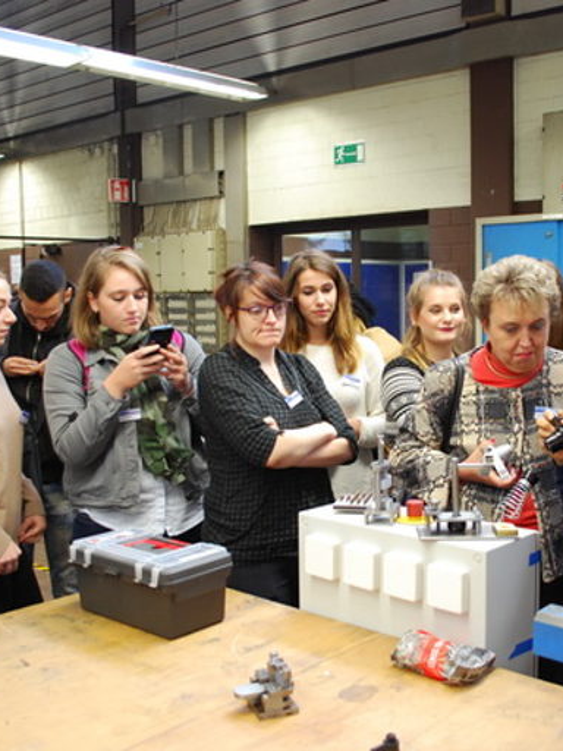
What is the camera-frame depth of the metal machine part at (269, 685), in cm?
128.1
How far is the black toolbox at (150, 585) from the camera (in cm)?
162.3
